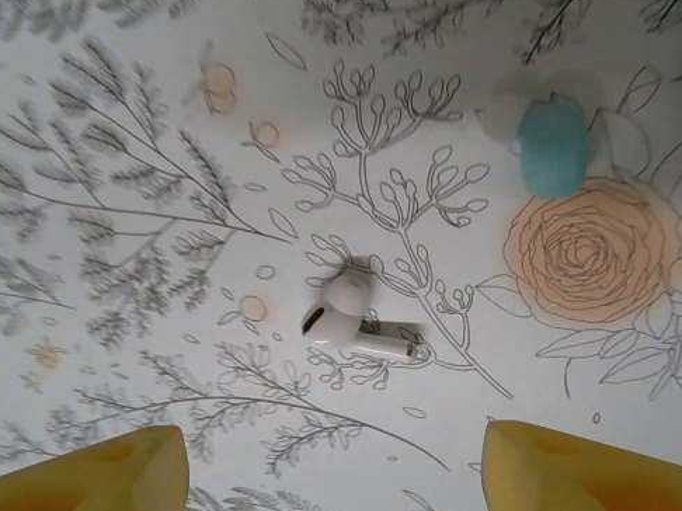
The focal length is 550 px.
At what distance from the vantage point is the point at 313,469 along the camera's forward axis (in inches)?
7.35

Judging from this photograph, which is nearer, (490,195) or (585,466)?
(585,466)

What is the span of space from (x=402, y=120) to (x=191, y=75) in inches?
2.44

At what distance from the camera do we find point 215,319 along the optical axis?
0.179 meters

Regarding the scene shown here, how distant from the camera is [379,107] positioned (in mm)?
141

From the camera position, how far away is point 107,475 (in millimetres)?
72

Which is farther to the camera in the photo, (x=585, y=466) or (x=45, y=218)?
(x=45, y=218)

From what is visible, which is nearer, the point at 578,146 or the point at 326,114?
the point at 578,146

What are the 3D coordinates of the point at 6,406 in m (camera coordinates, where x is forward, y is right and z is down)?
(0.226, -0.140, 0.063)

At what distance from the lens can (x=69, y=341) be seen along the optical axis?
0.203m

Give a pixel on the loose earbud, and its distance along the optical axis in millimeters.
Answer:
(350, 310), 151 millimeters

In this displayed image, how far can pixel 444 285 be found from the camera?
0.152m

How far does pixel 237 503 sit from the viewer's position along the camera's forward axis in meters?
0.203

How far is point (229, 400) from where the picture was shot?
188 mm

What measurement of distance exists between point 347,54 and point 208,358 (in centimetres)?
10.8

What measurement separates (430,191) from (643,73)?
0.055 meters

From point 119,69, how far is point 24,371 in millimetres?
131

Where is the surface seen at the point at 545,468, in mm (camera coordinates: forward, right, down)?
(74, 27, 28)
